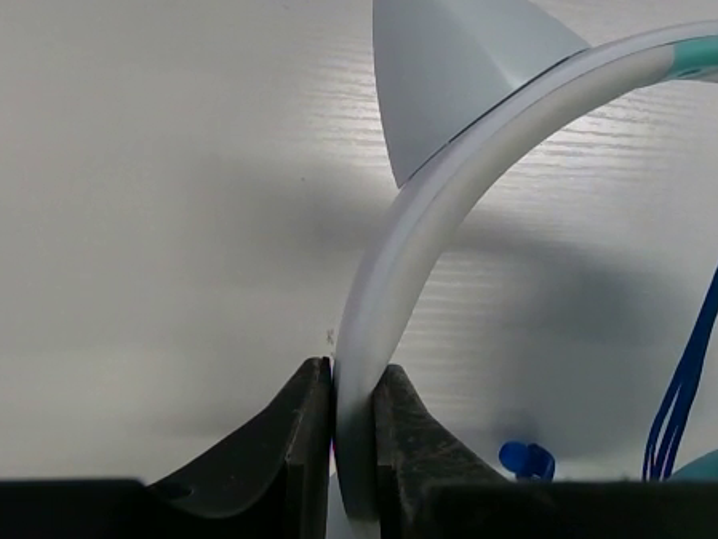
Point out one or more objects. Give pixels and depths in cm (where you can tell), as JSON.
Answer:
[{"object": "cable", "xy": [694, 362]}, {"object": "headband", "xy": [502, 122], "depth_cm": 12.1}]

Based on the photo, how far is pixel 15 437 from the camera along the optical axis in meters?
0.228

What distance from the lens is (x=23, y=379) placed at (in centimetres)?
22.9

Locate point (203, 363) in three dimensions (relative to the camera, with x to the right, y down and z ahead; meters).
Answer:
(-0.058, 0.036, 0.235)

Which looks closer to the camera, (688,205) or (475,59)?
(475,59)

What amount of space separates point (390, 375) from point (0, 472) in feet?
0.577

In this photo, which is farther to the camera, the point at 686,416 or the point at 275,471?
the point at 686,416

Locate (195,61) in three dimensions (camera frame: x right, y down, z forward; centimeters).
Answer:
(-6.0, -7.6, 23.6)

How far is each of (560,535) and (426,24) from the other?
11.8 centimetres

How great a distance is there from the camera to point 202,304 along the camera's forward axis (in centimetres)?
23.5

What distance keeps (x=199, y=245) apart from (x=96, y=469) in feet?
0.300

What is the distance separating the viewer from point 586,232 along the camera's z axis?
0.250m

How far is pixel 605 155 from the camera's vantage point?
9.89 inches

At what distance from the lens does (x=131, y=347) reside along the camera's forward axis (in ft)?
0.763

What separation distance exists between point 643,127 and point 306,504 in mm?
223

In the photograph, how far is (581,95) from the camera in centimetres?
12.0

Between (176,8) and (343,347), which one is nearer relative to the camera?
(343,347)

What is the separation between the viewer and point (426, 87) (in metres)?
0.131
